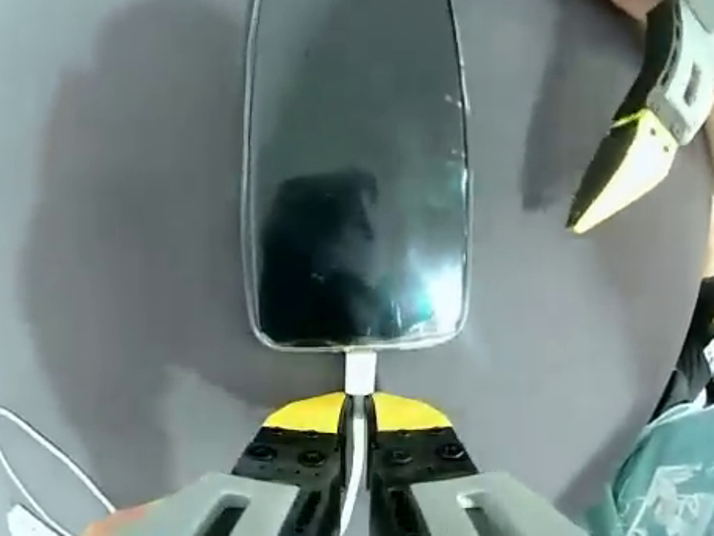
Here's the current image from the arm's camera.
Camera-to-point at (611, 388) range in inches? 5.9 inches.
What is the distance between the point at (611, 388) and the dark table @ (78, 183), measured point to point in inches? 11.7 inches.
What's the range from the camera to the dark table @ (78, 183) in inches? 3.7 inches.
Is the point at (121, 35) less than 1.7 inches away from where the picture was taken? No.
